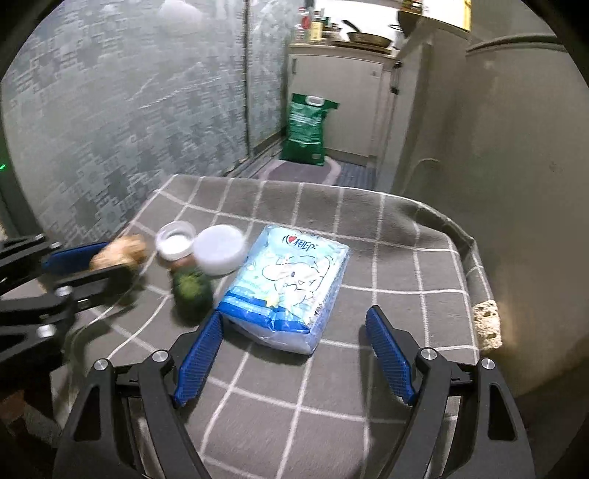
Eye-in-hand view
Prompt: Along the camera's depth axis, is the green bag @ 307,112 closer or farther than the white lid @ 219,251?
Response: farther

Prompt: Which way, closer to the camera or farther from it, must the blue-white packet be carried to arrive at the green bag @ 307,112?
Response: farther

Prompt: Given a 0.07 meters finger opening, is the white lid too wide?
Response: no

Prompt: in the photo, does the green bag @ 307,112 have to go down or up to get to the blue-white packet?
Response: down

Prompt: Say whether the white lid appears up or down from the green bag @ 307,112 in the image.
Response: down

